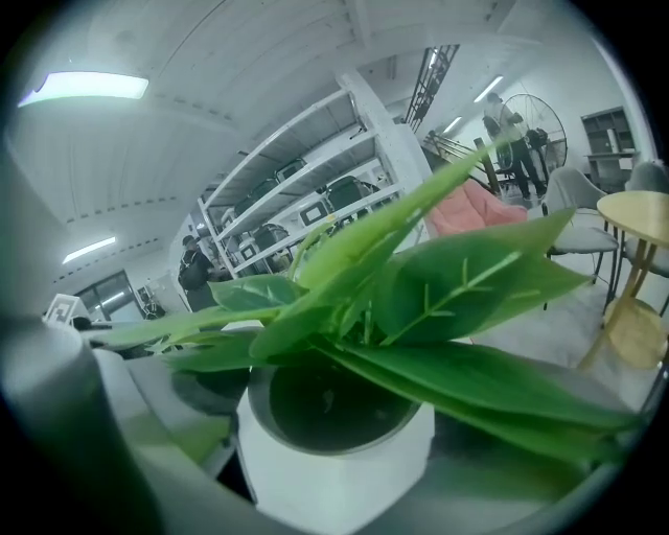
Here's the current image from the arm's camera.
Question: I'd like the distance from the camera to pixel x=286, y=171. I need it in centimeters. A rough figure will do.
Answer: 122cm

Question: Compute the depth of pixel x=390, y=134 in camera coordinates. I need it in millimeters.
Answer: 1143mm

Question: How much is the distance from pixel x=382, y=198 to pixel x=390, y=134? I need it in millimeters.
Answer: 719mm

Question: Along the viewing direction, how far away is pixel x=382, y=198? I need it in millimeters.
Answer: 1080mm

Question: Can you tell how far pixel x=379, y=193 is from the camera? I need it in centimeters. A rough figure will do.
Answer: 106cm

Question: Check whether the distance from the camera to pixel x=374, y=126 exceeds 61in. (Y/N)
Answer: N

